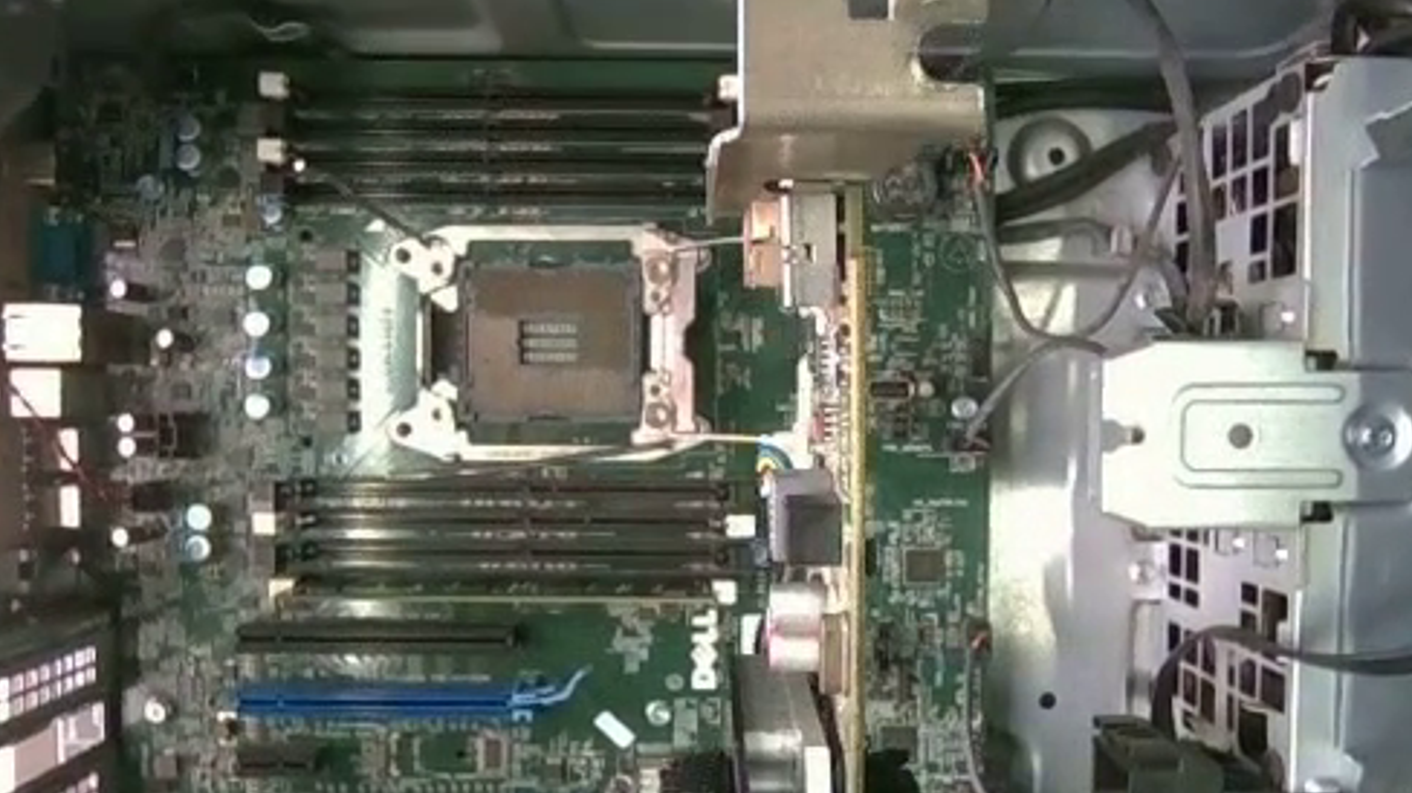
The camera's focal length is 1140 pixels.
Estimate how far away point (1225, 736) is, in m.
0.342
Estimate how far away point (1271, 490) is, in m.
0.296
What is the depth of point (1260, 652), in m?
0.319
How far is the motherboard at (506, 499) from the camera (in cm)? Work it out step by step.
Real span: about 28.9 cm
Edges: (100, 541), (983, 451)
Span in the image = sqrt((983 - 100)^2 + (541 - 451)^2) = 888 px
Depth = focal length * real span / span in the image = 1140 * 28.9 / 888 = 37.1 cm
